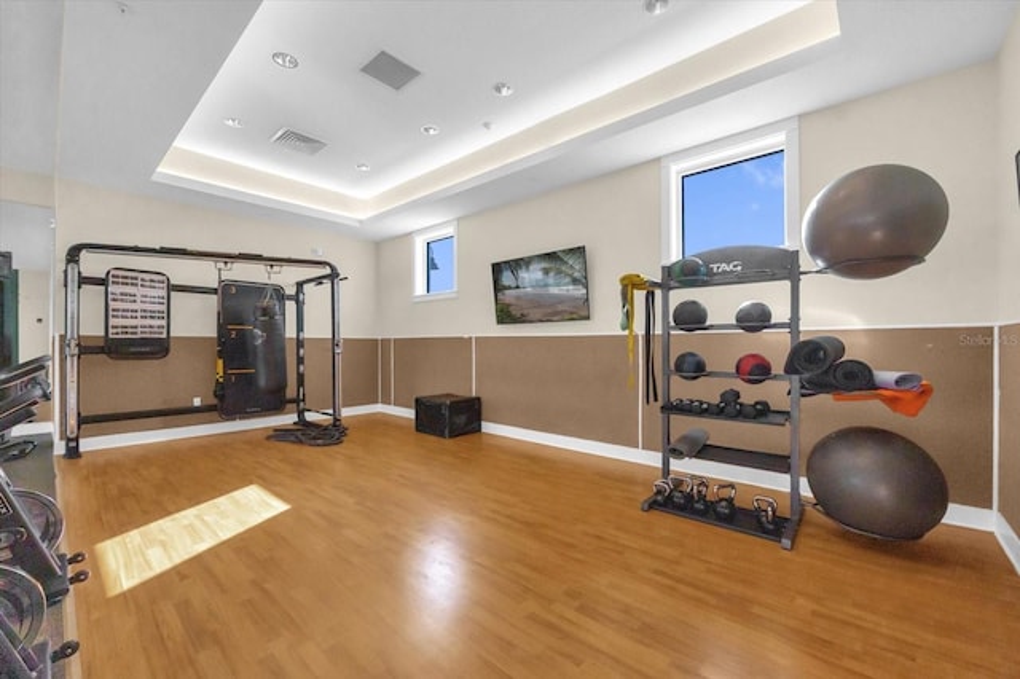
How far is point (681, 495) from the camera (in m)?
2.992
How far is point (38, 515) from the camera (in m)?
2.246
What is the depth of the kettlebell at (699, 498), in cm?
292.9
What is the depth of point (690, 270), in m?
2.921
